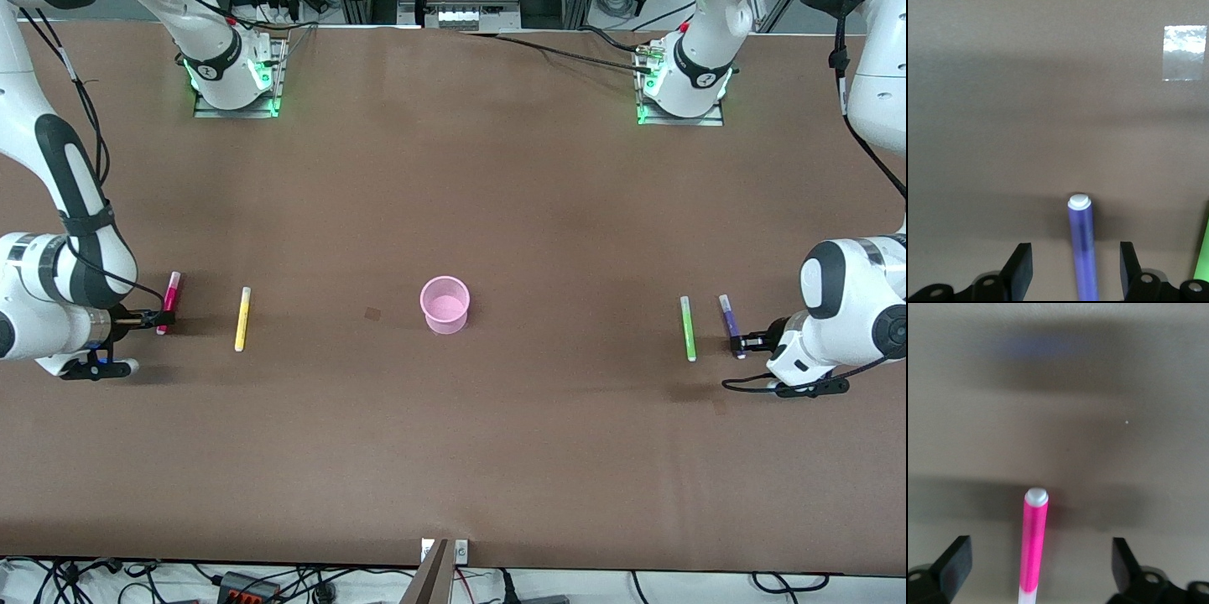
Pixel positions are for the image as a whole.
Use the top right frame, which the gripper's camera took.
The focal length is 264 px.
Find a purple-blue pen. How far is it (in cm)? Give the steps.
Position in the image: (1084, 255)
Opposite edges: (1073, 256), (1094, 254)
Size in the image = √((1094 - 1073)² + (256 - 254)²) = 21 px
Physical size ≈ 1.6 cm
Depth = focal length · physical size / size in the image = 264 · 1.6 / 21 = 20.1 cm
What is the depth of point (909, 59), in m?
0.15
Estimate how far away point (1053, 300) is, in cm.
21.1
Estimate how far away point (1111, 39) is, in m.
0.15
